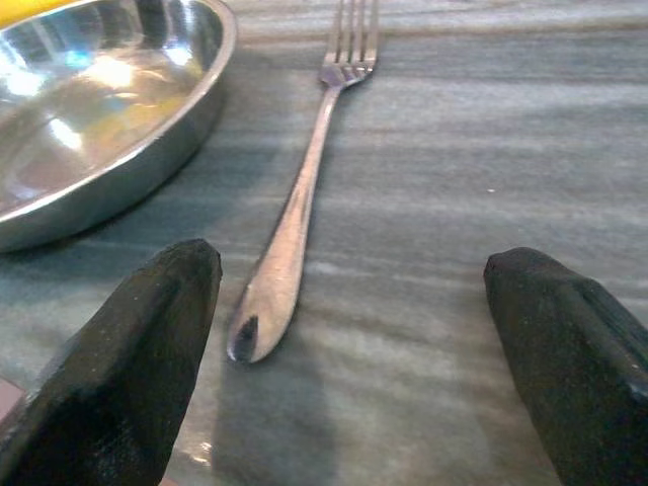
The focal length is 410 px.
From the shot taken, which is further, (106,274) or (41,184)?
(41,184)

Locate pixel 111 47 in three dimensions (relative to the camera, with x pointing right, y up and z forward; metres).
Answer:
(-0.099, 0.090, 0.196)

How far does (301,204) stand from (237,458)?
68 mm

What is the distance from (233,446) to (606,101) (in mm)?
143

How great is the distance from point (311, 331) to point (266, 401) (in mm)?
19

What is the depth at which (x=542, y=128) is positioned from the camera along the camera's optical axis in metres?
0.125

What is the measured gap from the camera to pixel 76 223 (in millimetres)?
121

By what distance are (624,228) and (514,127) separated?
44 mm

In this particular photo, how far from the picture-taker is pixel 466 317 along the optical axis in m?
0.094

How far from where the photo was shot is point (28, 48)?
0.194 meters

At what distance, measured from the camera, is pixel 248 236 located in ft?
0.399

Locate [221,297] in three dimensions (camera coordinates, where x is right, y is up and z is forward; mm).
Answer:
(-27, -16, 111)

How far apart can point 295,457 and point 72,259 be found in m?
0.094

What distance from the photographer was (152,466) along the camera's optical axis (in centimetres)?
6.6

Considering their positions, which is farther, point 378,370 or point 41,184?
point 41,184

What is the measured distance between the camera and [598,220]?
10.2 centimetres

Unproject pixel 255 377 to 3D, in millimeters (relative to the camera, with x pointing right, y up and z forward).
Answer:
(-15, -33, 96)

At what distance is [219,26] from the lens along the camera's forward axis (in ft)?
0.494

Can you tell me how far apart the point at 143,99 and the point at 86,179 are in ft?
0.285

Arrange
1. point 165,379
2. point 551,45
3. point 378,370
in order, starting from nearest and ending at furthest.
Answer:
point 165,379, point 378,370, point 551,45

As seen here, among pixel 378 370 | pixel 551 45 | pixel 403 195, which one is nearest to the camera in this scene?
pixel 378 370

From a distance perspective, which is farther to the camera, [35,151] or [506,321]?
[35,151]

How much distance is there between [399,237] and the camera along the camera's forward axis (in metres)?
0.111
